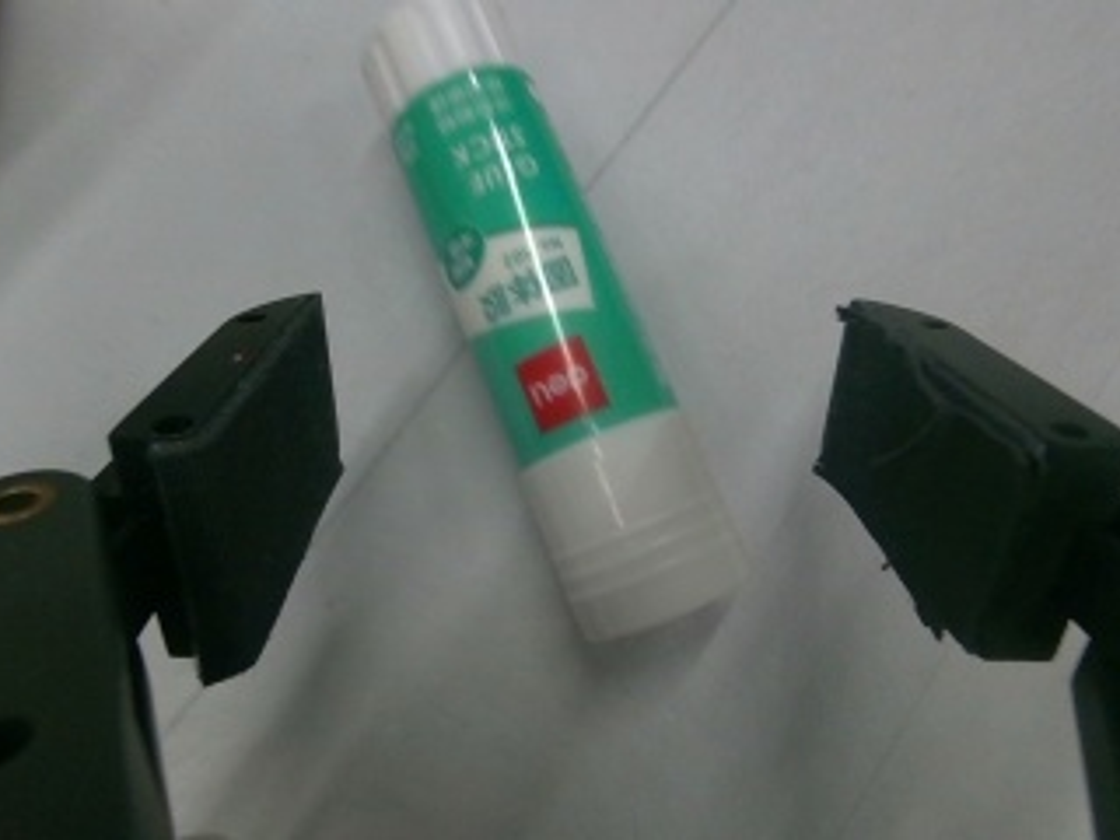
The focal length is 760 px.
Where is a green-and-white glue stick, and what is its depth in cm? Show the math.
Location: (551, 316)
Opposite edges: (470, 340), (619, 277)
Span in the image = √((619 − 470)² + (340 − 277)²) = 162 px
Physical span ≈ 2.3 cm
Depth = focal length × physical span / span in the image = 760 × 2.3 / 162 = 10.8 cm
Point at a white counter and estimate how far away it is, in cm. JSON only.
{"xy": [929, 159], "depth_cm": 13.6}
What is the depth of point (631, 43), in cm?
13.8
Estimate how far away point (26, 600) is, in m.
0.061
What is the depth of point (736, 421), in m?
0.126
